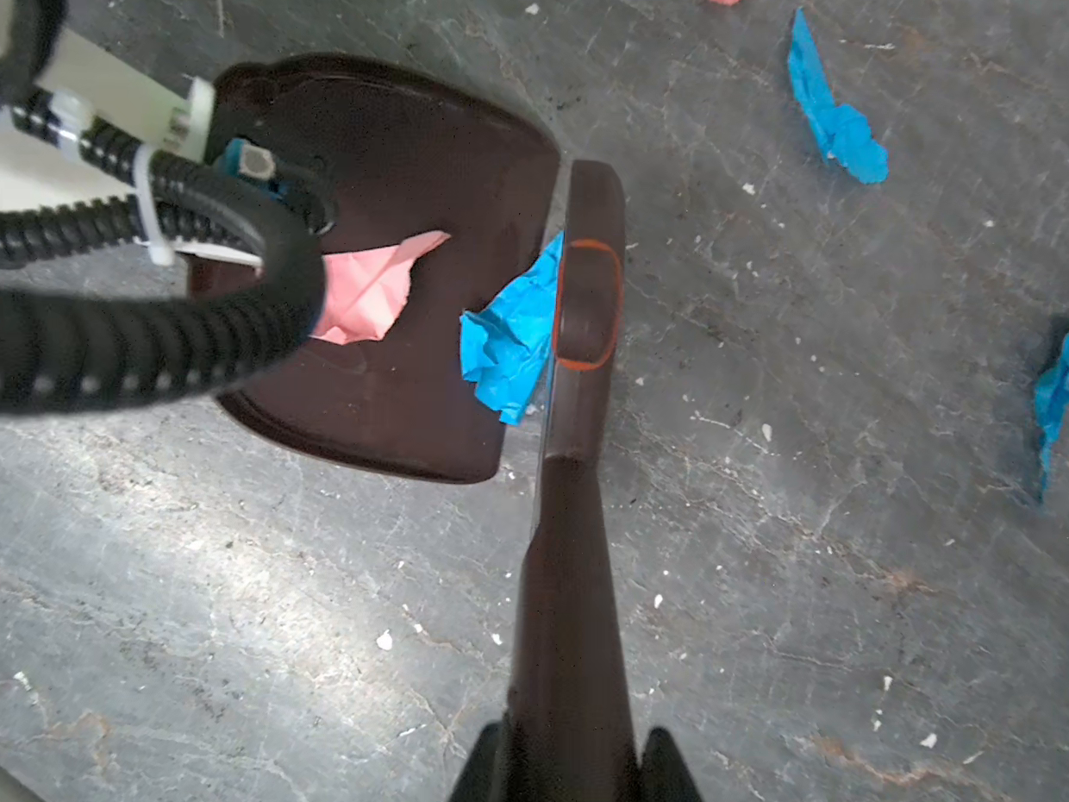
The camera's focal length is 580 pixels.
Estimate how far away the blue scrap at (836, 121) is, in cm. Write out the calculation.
Physical span ≈ 8.1 cm
Edge pixels: (791, 46), (874, 183)
Span in the image = √((874 − 791)² + (183 − 46)²) = 160 px
Depth = focal length × physical span ÷ span in the image = 580 × 8.1 ÷ 160 = 29.4 cm
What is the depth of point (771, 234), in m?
0.314
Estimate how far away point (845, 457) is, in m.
0.329
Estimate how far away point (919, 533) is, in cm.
34.0
